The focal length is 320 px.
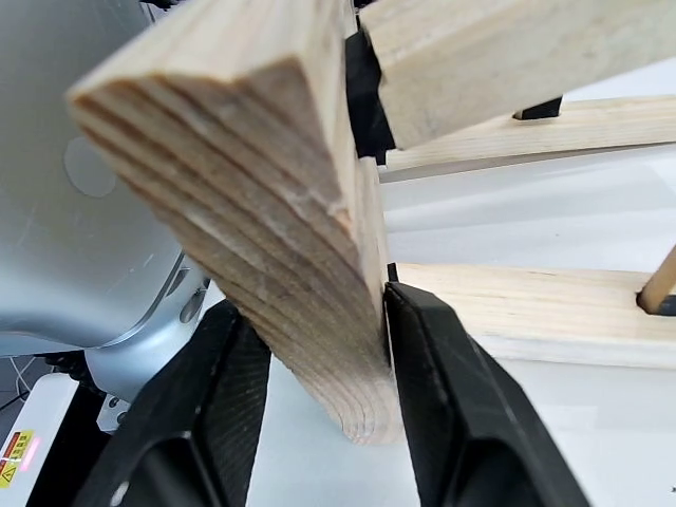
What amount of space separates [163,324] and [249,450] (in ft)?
0.50

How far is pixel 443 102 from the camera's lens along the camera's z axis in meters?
0.06

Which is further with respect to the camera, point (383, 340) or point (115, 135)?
point (383, 340)

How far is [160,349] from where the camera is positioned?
199 millimetres

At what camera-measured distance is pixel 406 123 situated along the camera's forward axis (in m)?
0.06

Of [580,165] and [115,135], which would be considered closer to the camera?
[115,135]

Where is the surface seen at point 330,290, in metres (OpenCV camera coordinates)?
(-0.001, 0.003, 0.063)

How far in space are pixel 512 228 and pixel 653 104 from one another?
137 millimetres

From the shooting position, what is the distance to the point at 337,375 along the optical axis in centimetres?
8.7

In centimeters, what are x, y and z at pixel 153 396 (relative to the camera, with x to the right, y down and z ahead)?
(-3.2, 2.2, 5.8)

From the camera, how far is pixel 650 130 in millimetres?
223

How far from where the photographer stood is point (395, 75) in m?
0.06

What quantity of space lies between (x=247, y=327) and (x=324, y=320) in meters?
0.02

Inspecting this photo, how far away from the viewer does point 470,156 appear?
24.8 cm

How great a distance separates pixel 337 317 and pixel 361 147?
0.04m

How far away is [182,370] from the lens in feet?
0.20

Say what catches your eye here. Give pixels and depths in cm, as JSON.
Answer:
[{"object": "board", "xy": [263, 189], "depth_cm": 5.2}]

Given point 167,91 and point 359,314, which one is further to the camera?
point 359,314
